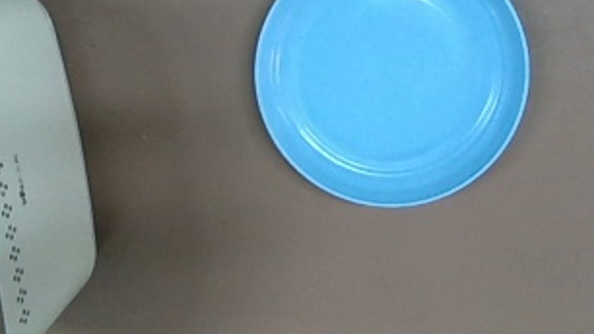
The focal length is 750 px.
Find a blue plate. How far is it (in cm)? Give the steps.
Pixel: (391, 61)
Edges: (255, 72), (528, 72)
Size in pixels = 528 - 255 = 273 px
Real size ≈ 19.9 cm
Distance = focal length · real size / size in pixels = 750 · 19.9 / 273 = 54.7 cm
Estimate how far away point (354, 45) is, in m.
0.556
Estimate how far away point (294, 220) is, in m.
0.586
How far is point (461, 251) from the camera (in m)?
0.588
